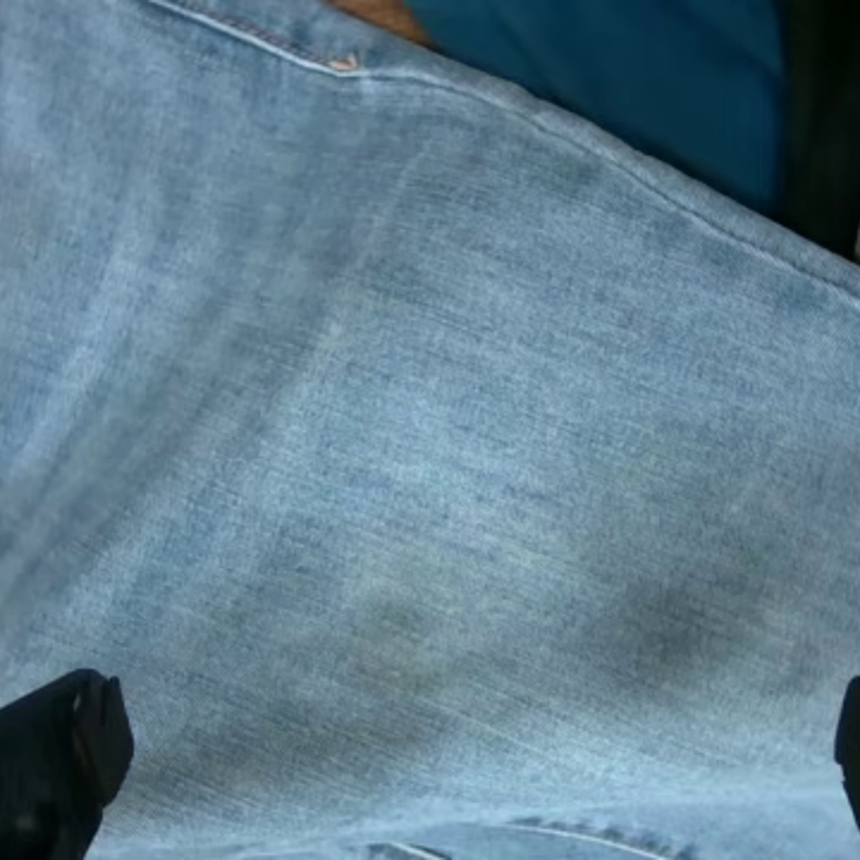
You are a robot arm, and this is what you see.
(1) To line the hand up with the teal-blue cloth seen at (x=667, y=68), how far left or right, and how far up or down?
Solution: Right: 47 mm / up: 73 mm.
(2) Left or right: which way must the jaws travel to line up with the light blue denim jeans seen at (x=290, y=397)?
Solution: Left.
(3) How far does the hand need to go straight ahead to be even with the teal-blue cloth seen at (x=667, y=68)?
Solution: About 148 mm.
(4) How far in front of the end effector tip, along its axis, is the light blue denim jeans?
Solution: About 124 mm.
